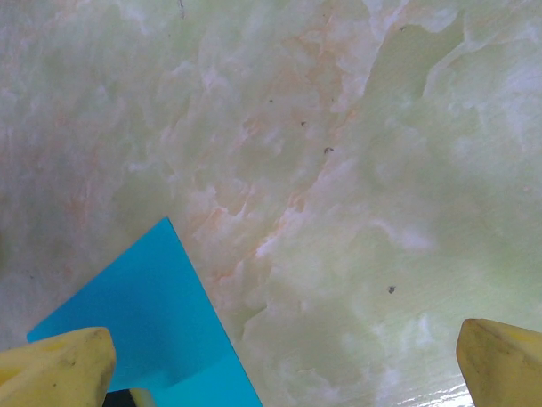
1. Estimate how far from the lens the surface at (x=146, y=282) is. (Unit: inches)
The depth is 9.1in.
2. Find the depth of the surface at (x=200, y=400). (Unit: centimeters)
The surface at (x=200, y=400) sits about 21.2cm away.
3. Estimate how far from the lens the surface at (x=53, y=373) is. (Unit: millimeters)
Somewhere near 72mm.
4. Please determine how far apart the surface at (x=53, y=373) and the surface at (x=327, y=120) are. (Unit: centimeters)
~14.3cm
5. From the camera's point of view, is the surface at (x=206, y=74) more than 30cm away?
Nope
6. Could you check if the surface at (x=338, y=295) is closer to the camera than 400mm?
Yep
